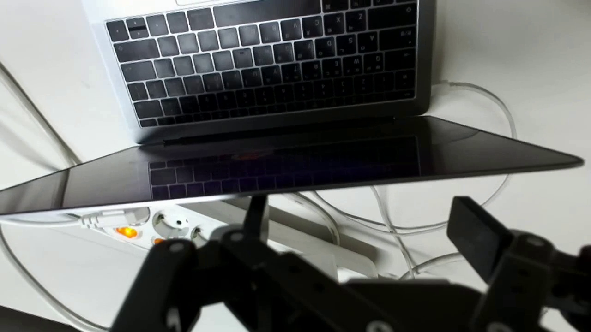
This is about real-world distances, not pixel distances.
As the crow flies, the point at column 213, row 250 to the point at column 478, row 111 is 0.315 metres.
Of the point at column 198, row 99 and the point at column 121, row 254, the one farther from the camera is the point at column 121, row 254.
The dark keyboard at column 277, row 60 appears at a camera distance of 0.317 metres.
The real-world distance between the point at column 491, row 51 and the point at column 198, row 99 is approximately 0.281 metres.
